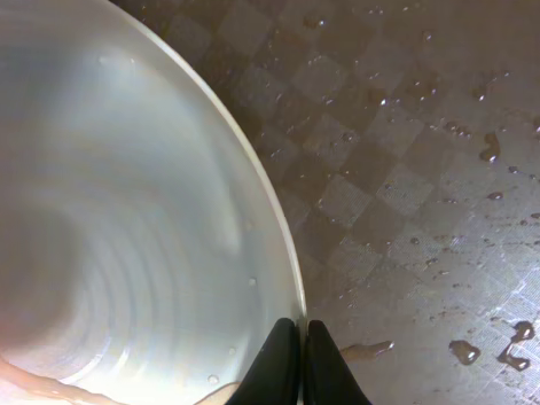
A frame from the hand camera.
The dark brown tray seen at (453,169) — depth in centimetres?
10.2 cm.
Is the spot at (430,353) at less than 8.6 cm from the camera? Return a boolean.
False
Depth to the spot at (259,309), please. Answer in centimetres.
11.3 cm.
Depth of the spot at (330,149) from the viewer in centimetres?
10.7 cm.
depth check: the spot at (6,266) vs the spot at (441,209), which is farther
The spot at (6,266).
